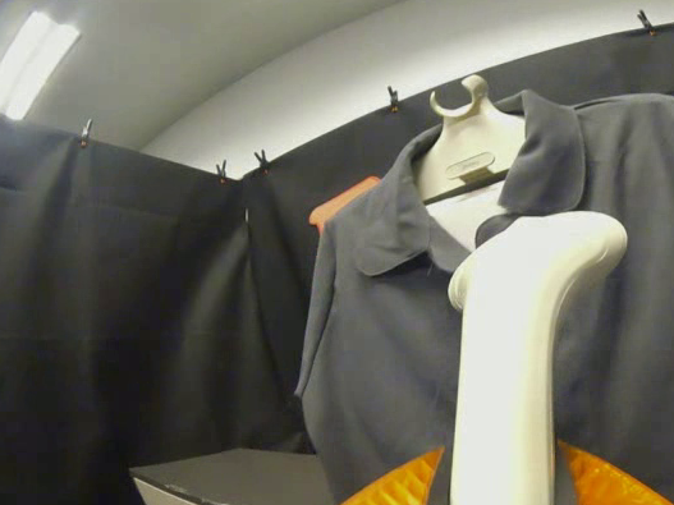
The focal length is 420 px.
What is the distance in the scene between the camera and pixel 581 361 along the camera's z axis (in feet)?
0.780

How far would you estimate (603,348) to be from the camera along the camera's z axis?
0.757 feet

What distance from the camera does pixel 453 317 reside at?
12.43 inches

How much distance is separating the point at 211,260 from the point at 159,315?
0.310 meters

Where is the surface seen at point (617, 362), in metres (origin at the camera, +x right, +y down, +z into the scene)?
(0.179, 0.085, 0.221)

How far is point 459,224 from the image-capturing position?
0.336 meters

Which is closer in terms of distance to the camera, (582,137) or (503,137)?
(582,137)

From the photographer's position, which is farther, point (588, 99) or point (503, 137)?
point (588, 99)

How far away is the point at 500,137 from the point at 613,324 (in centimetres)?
23.0

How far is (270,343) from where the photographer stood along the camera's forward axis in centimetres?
142.5

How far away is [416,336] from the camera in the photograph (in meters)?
0.335

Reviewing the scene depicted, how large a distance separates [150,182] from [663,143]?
140.7 cm

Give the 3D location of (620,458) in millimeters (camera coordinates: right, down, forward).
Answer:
(173, 160, 197)

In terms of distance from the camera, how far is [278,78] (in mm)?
2237

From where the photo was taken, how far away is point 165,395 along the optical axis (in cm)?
108.3

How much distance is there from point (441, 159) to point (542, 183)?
13.8cm

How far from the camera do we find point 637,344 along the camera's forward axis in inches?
8.43

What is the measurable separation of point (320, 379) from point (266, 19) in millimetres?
2292

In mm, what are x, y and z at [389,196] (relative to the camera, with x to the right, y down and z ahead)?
(48, -61, 397)

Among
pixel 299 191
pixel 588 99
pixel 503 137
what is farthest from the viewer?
pixel 299 191

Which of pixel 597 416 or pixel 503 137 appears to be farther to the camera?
pixel 503 137

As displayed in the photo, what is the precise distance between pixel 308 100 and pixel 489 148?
182.1cm

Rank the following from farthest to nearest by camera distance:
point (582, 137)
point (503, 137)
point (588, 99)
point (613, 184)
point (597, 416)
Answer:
point (588, 99)
point (503, 137)
point (582, 137)
point (613, 184)
point (597, 416)
